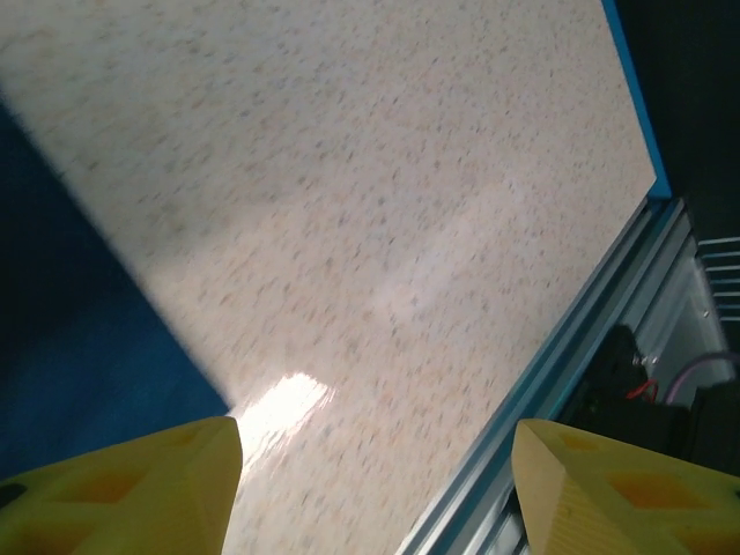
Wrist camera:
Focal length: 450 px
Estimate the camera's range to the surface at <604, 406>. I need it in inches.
12.8 in
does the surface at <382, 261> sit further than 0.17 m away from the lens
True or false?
True
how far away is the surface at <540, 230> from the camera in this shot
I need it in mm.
326 mm
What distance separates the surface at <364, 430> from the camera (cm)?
22.2 cm
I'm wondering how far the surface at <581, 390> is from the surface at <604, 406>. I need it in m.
0.021 m
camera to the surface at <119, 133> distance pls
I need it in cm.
16.4 cm
